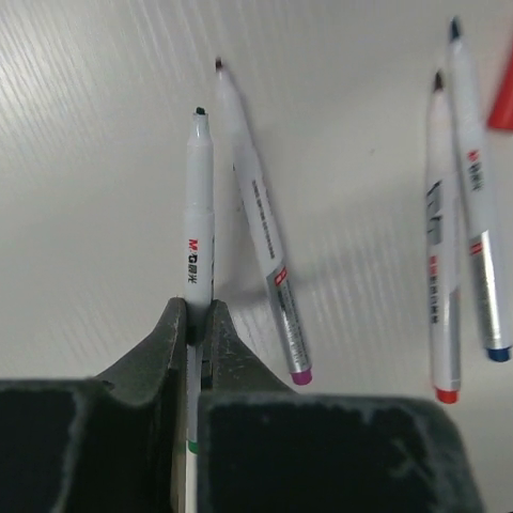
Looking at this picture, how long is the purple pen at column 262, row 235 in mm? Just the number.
132

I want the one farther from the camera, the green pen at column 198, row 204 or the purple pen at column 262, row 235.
purple pen

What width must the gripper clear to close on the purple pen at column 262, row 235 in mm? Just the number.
10

